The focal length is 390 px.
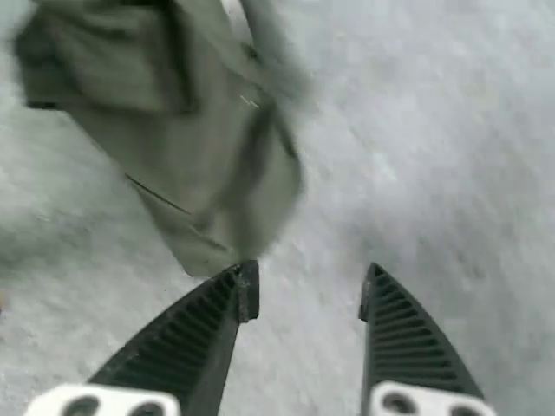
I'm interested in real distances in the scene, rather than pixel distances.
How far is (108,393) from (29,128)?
17.6 centimetres

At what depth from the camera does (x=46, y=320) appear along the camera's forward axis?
8.31 inches

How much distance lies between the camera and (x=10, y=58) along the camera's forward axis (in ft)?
0.635

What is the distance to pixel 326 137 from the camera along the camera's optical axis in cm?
20.6

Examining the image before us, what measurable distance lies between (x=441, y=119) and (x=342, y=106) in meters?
0.054

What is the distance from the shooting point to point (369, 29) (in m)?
0.201

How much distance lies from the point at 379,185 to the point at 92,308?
0.169 metres

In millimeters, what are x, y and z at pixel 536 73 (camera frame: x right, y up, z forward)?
(134, 72, 209)

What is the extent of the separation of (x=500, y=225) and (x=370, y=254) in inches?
2.92

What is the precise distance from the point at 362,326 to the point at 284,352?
4.6cm

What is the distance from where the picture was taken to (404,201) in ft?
0.698

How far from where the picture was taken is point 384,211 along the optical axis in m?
0.213

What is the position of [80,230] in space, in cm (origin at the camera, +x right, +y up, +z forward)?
(-10.8, -1.1, 20.7)

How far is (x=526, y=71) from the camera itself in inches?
8.21

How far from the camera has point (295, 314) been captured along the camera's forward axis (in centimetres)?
21.8

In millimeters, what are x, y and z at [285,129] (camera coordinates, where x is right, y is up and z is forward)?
(0, 41, 204)

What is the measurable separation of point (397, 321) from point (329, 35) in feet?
0.503

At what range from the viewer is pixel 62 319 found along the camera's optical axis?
21.2 cm
